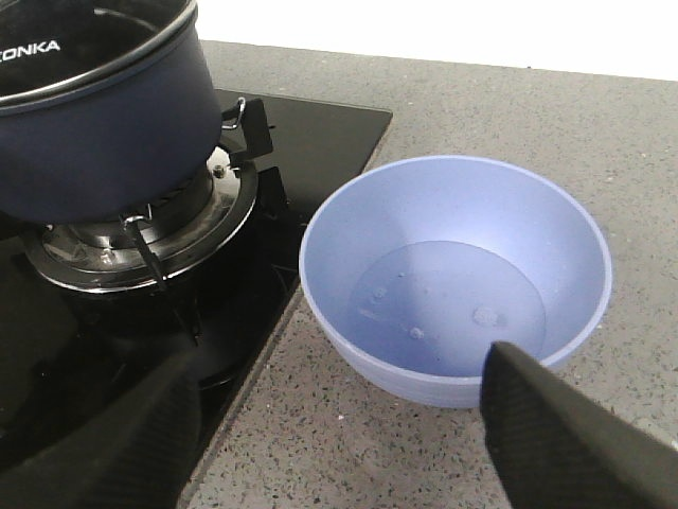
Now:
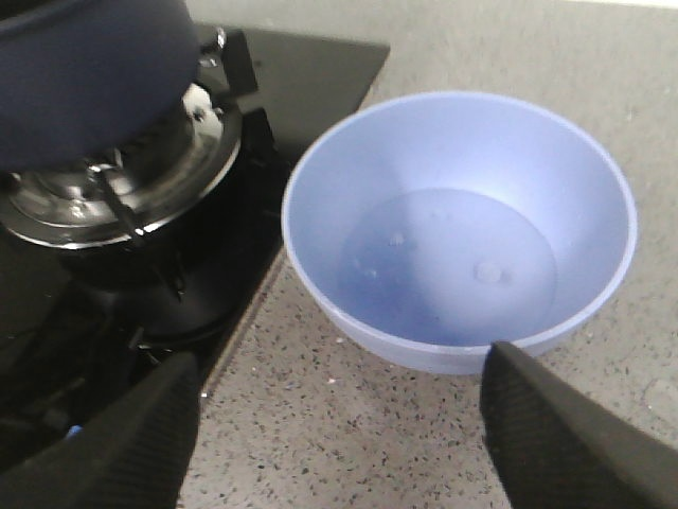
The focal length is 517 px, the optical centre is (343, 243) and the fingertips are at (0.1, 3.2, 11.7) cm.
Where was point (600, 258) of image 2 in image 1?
[582, 303]
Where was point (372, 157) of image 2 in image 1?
[378, 211]
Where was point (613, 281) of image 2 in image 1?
[592, 321]
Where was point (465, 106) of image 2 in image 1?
[460, 168]
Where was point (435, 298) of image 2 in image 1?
[437, 340]
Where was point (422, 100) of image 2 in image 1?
[421, 162]
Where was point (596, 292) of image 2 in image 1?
[578, 331]
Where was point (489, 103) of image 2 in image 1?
[482, 165]
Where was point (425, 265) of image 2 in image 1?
[428, 309]
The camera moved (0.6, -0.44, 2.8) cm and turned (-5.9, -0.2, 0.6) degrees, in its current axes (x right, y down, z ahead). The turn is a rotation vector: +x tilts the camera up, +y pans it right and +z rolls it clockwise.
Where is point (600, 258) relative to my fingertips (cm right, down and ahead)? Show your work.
In image 1: (582, 303)
Lens distortion: small
Corrected for the turn = (582, 303) rotated by (5.9, 0.2, -0.6) degrees = (583, 247)
Disparity in x = 583 - 600 = -17 px
Pixels from centre = 583 - 343 = 240 px
Depth = (focal length * move right - pixels from centre * move ahead) / disparity = (517 * 0.6 - 240 * 2.8) / (-17) = (310.2 - 672) / (-17) = -361.8 / (-17) = 21.3 cm
Right of the camera = (x - centre x) * depth / focal length = (600 - 343) * 21.3 / 517 = 10.6 cm
Down from the camera = (y - centre y) * depth / focal length = (258 - 243) * 21.3 / 517 = 0.6 cm
From the fingertips = (right, down, depth) - fingertips = (10.6, 0.6, 21.3) - (0.1, 3.2, 11.7) = (10.5, -2.6, 9.6) cm
If I closed now, would that point be between the fingertips? no
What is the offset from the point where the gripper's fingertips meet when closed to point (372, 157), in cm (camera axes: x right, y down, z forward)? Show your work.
In image 1: (378, 211)
Lens distortion: small
Corrected for the turn = (378, 211) rotated by (5.9, 0.2, -0.6) degrees = (380, 157)
Disparity in x = 380 - 372 = 8 px, too small to triangulate
Depth ~ 28.4 cm
Right of the camera = (x - centre x) * depth / focal length = (372 - 343) * 28.4 / 517 = 1.6 cm
Down from the camera = (y - centre y) * depth / focal length = (157 - 243) * 28.4 / 517 = -4.7 cm
From the fingertips = (right, down, depth) - fingertips = (1.6, -4.7, 28.4) - (0.1, 3.2, 11.7) = (1.5, -7.9, 16.7) cm
If I closed now, would that point be between the fingertips? no
